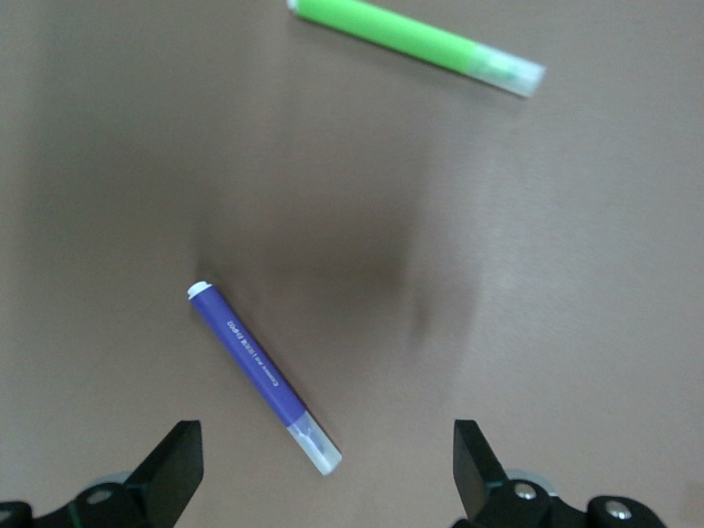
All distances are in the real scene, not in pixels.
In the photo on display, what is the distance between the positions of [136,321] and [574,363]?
0.256 m

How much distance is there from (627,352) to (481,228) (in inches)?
4.05

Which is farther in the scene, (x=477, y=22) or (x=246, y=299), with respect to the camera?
(x=246, y=299)

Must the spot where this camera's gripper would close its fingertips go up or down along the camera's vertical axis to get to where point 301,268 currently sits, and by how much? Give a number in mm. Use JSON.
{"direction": "up", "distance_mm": 62}

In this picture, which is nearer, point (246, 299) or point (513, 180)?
point (513, 180)

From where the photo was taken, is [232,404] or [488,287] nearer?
[488,287]

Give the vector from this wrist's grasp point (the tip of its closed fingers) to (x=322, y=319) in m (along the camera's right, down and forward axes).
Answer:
(-0.008, -0.033, 0.081)

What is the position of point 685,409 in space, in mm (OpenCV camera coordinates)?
(177, 75, 226)

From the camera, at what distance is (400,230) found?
0.762 feet

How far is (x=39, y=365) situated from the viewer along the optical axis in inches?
10.62

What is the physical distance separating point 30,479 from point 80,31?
287 mm

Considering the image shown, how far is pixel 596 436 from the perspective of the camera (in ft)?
0.771

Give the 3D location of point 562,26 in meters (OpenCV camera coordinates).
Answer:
(0.101, -0.118, 0.206)

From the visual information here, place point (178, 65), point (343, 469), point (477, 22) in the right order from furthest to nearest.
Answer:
point (343, 469)
point (178, 65)
point (477, 22)

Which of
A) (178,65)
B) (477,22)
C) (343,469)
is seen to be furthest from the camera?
(343,469)

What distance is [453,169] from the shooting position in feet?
0.736

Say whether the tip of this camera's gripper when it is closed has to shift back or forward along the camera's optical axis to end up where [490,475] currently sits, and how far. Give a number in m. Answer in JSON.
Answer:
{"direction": "back", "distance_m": 0.050}

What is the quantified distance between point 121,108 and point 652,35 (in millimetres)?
277

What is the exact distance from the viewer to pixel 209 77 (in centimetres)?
23.2

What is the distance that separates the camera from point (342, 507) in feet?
0.866

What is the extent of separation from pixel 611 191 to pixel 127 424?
315mm

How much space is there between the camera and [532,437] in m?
0.240

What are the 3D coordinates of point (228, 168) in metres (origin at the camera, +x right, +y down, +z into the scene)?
(-0.071, -0.056, 0.238)

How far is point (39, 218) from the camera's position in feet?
0.833

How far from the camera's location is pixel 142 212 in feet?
0.815

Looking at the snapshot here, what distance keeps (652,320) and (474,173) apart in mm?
121

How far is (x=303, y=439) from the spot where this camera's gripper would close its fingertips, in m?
0.093
